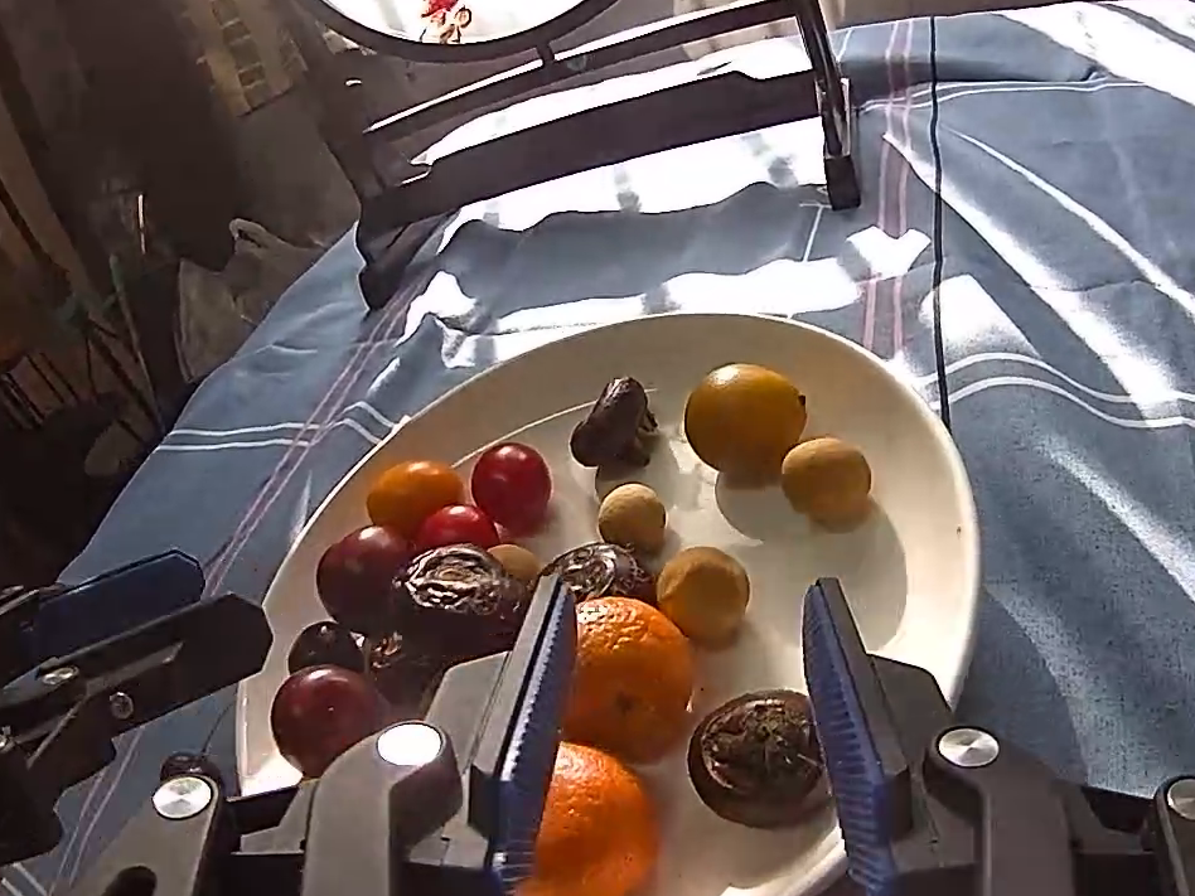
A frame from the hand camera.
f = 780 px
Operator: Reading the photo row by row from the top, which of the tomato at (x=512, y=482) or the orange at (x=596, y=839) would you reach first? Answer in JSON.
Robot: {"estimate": "the tomato"}
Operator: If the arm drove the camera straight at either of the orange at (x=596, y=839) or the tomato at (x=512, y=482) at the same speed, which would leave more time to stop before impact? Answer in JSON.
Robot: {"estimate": "the tomato"}
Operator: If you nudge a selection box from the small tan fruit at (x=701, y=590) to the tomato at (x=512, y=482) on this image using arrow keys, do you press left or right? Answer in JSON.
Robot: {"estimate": "left"}
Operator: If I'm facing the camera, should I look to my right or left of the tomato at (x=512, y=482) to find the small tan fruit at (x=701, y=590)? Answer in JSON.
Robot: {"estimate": "left"}
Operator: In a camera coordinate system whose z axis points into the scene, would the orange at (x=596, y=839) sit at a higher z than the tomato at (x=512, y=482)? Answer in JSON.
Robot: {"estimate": "no"}
